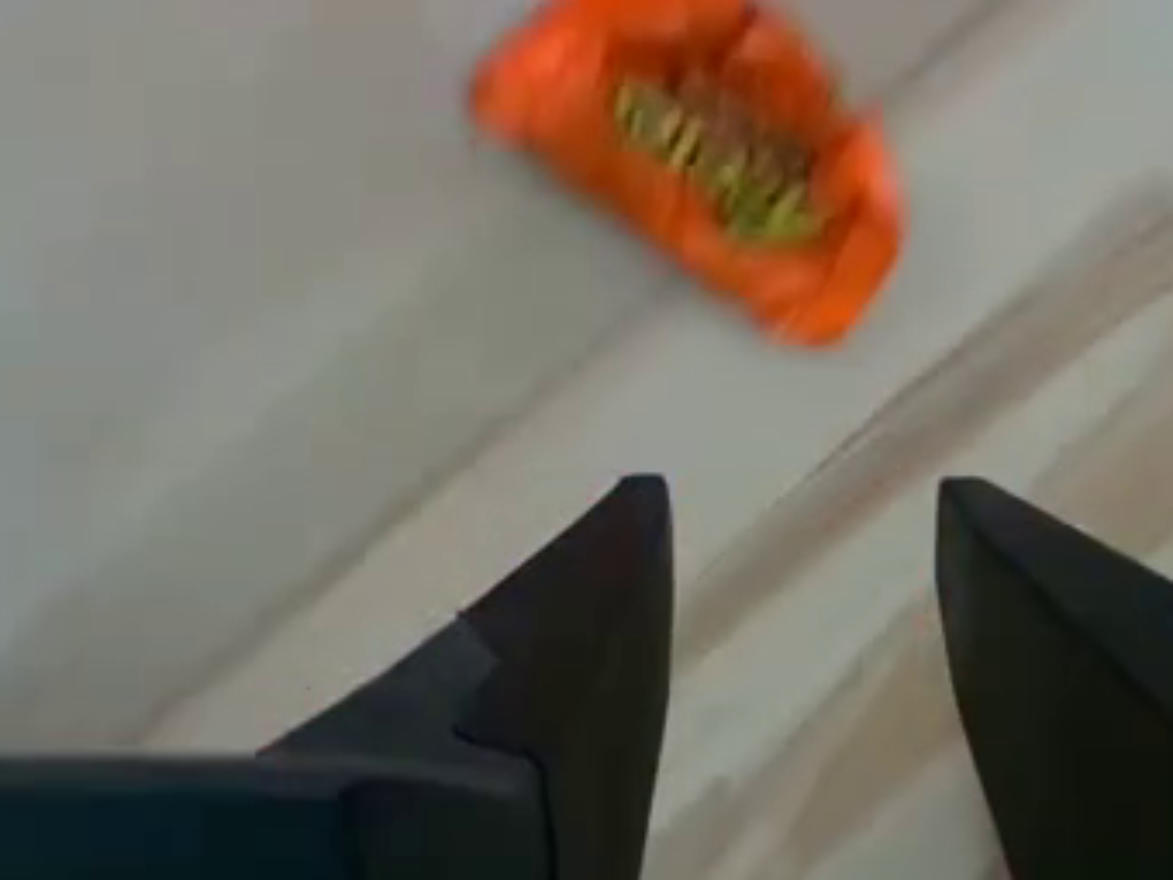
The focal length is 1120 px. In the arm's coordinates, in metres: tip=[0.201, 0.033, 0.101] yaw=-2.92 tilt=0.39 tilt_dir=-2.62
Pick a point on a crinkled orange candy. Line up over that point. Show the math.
Crinkled orange candy: at (695, 136)
Going straight down, the gripper lands at: (550, 305)
Offset right in the image ≈ 0.023 m
Offset up in the image ≈ 0.031 m
Image right, in the arm's axes = (cos(yaw), sin(yaw)) = (cos(-2.92), sin(-2.92)) = (-0.976, -0.220)
Image up, in the arm's axes = (-sin(yaw), cos(yaw)) = (0.220, -0.976)
Move = offset right × image right + offset up × image up = 0.023 × (-0.976, -0.220) + 0.031 × (0.220, -0.976) = (-0.016, -0.035) m
Target = tip + move = (0.201, 0.033) + (-0.016, -0.035) = (0.185, -0.002) m
Distance to move = √((-0.016)² + (-0.035)²) = 0.038 m
Already lined up (within 0.02 m)? 0.038 ≥ 0.02, so no
